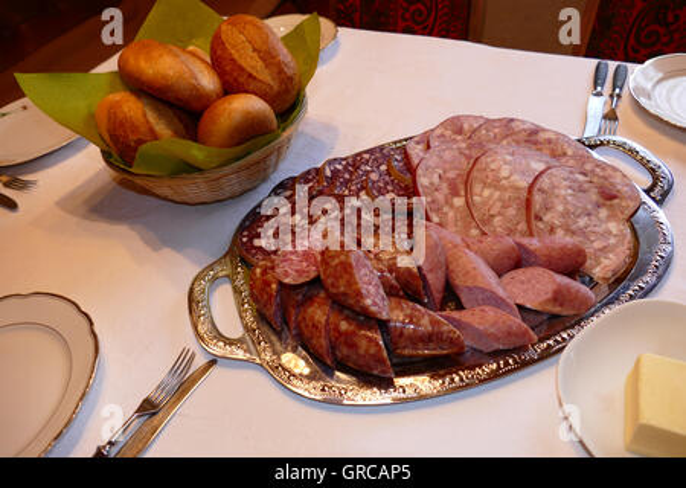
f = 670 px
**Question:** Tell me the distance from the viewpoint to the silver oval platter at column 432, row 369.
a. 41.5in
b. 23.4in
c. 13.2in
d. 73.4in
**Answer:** b

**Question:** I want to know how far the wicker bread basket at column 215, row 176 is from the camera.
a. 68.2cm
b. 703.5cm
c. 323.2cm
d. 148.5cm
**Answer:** a

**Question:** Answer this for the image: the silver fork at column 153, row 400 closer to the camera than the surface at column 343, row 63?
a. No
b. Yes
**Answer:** b

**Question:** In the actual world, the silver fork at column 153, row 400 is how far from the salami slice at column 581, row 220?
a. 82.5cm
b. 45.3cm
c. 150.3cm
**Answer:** b

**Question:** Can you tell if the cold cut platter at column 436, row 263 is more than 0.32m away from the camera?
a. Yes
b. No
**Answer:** a

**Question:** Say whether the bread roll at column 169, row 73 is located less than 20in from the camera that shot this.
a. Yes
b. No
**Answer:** b

